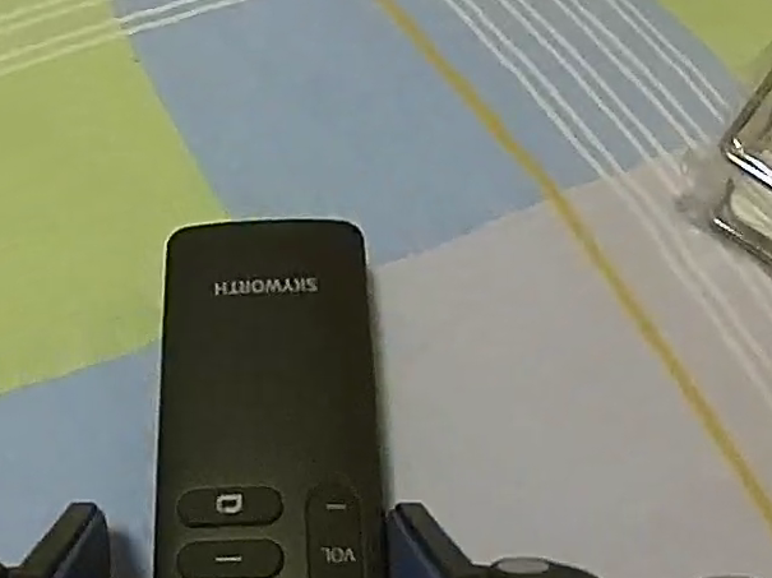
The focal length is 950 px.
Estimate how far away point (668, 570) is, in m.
0.162
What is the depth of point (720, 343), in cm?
18.8
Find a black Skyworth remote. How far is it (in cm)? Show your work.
Pixel: (268, 570)
Edges: (157, 503), (380, 503)
Size in the image = 380 − 157 = 223 px
Physical size ≈ 3.6 cm
Distance = focal length × physical size ÷ size in the image = 950 × 3.6 ÷ 223 = 15.3 cm
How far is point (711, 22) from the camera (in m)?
0.246
